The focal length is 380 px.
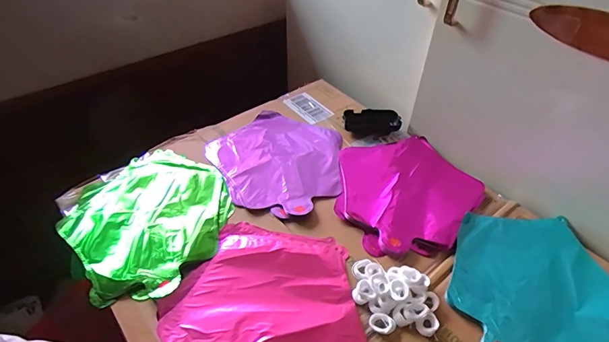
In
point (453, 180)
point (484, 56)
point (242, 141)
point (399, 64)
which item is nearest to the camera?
point (484, 56)

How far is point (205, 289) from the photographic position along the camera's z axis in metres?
0.506

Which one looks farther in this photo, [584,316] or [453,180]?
[453,180]

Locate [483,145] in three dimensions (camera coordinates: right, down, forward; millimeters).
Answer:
(306, -43, 653)

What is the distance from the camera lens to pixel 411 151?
723 mm

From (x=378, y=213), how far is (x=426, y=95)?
254mm

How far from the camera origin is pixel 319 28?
1.165 metres

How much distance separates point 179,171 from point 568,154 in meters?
0.631

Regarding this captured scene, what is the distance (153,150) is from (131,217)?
155mm

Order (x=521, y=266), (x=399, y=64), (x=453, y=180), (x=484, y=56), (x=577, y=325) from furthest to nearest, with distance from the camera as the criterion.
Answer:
(x=399, y=64) → (x=453, y=180) → (x=484, y=56) → (x=521, y=266) → (x=577, y=325)

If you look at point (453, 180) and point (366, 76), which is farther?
point (366, 76)

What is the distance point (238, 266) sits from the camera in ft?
1.748

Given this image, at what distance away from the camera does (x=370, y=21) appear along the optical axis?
1198 millimetres

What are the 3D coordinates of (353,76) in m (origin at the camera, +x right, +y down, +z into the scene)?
(0.164, -0.317, 1.282)

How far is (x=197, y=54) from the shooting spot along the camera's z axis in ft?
3.496

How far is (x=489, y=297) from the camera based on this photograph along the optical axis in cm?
50.3

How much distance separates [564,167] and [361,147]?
32.9 centimetres

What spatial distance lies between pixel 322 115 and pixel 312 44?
47.0cm

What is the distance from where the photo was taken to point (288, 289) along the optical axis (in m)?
0.510

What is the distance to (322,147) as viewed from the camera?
2.340ft

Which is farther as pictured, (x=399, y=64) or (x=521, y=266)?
(x=399, y=64)

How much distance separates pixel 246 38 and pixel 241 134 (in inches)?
19.57

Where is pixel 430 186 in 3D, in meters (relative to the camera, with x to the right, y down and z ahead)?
(0.215, 0.026, 0.650)
